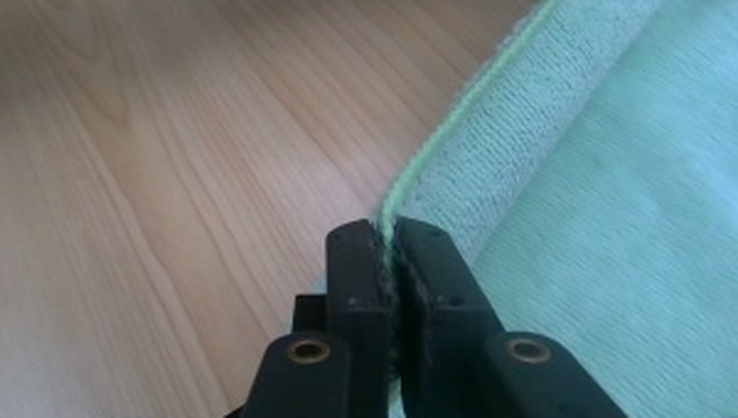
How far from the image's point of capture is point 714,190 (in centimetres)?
18.4

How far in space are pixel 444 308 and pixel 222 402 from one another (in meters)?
0.095

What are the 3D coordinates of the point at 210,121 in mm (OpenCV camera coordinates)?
(-59, -32, 197)

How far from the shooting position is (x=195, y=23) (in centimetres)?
22.6

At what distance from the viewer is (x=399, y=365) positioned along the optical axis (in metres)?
0.092

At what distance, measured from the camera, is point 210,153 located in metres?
0.190

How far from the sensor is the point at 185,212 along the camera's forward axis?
0.579 ft

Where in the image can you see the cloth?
(542, 87)

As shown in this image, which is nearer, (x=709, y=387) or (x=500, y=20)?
(x=709, y=387)

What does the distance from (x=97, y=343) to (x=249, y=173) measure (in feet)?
0.241

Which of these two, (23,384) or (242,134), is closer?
(23,384)

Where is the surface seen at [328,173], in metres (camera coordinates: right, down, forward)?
(-0.014, -0.012, 0.186)

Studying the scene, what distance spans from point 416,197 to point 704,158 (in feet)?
0.406

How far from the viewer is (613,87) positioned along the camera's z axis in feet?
0.678

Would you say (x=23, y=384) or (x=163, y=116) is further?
(x=163, y=116)

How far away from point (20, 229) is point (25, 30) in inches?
4.02

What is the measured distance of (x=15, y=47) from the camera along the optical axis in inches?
8.54

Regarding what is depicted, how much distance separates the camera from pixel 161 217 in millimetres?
176
